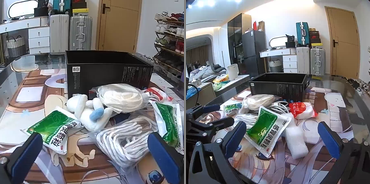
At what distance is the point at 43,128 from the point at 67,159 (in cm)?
5.0

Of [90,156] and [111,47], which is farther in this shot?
[111,47]

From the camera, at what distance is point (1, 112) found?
7.46 inches

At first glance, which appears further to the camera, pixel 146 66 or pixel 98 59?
pixel 98 59

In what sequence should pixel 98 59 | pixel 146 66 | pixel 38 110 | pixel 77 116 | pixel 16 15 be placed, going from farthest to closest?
pixel 16 15
pixel 98 59
pixel 146 66
pixel 38 110
pixel 77 116

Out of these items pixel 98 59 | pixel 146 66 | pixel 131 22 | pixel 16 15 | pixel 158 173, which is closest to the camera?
pixel 158 173

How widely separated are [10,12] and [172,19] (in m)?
2.609

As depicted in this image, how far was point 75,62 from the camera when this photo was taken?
31.2cm

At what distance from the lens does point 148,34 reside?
2102mm

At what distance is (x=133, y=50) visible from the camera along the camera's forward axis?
2.621 m

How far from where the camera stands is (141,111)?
0.687 feet

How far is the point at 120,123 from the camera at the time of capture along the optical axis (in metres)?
0.157

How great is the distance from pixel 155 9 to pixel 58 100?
2.496 meters

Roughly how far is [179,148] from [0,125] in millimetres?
278

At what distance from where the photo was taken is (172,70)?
153.5 centimetres

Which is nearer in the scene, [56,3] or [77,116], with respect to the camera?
[77,116]

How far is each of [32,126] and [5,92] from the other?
17.1 centimetres

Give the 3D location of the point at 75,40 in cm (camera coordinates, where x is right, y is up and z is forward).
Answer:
(-25.4, 80.2, 182.1)

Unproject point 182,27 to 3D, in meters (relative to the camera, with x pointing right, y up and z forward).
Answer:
(1.139, 0.830, 1.120)

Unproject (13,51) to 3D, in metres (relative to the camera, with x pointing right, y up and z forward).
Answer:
(-1.287, 0.668, 1.686)

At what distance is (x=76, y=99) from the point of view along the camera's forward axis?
0.660ft

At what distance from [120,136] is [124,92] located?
60 mm

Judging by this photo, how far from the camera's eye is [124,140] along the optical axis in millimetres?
140
